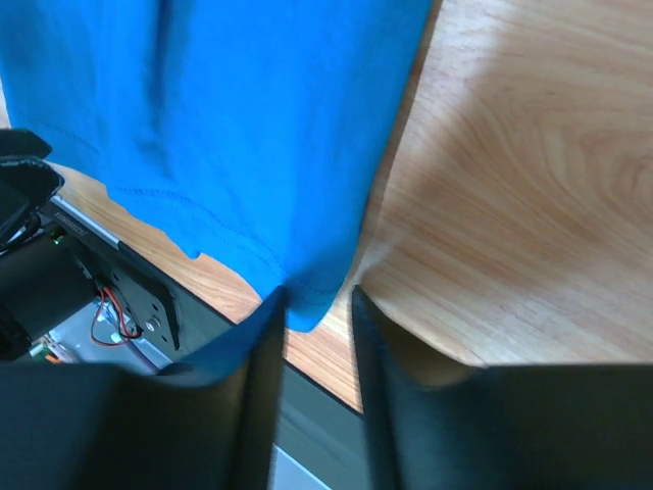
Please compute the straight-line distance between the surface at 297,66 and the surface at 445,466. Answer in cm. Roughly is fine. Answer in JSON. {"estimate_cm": 9}
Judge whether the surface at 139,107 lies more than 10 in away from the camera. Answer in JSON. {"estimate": false}
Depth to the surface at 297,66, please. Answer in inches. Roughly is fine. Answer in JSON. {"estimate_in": 4}
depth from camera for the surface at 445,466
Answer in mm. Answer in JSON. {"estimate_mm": 43}
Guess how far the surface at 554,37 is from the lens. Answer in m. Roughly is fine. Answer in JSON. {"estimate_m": 0.07}
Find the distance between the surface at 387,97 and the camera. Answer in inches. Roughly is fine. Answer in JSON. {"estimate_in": 4}
